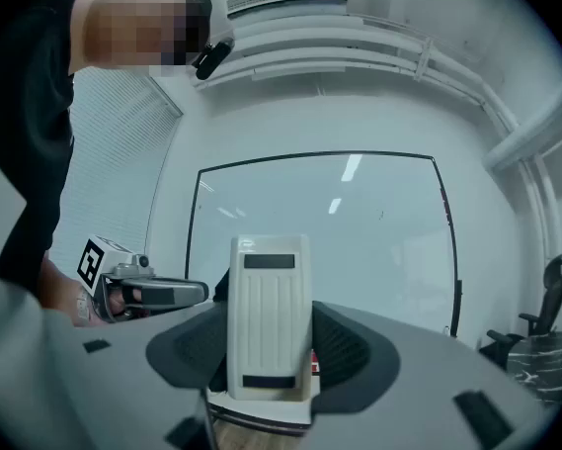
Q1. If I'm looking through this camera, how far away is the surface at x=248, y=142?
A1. About 109.0 centimeters.

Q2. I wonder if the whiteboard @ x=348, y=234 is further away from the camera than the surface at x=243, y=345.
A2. Yes.

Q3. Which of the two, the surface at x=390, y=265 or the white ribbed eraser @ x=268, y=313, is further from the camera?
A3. The surface at x=390, y=265.

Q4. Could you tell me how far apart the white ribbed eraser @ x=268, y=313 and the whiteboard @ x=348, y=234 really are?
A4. About 51.5 centimeters.

